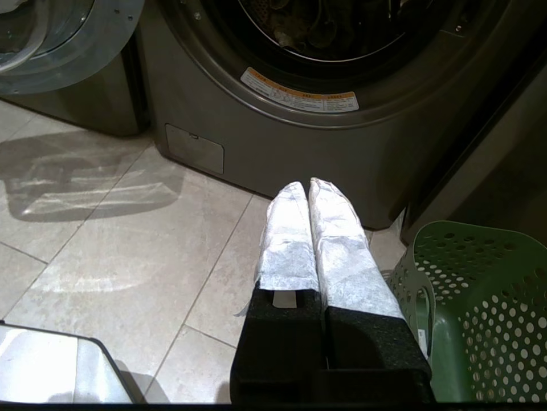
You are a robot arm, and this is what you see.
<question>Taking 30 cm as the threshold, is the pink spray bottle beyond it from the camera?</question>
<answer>I can't spot any pink spray bottle.</answer>
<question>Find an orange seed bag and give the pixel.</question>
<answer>I don't see the orange seed bag anywhere in the frame.</answer>
